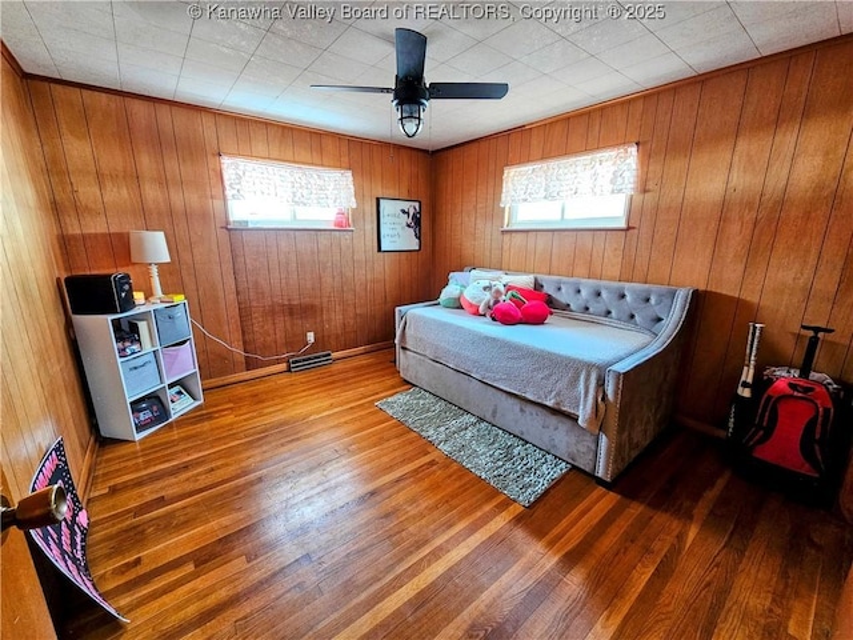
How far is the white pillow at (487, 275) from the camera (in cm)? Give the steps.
Opposite edges: (469, 275), (504, 275)
True size ≈ 35.7 cm
Size in the image = 504 - 469 = 35 px
Focal length ≈ 360 px
Depth = focal length · true size / size in the image = 360 · 35.7 / 35 = 367.2 cm
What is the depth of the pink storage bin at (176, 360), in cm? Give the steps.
Opposite edges: (163, 366), (194, 357)
True size ≈ 24.9 cm
Size in the image = √((194 - 163)² + (366 - 357)²) = 32 px
Depth = focal length · true size / size in the image = 360 · 24.9 / 32 = 280.1 cm
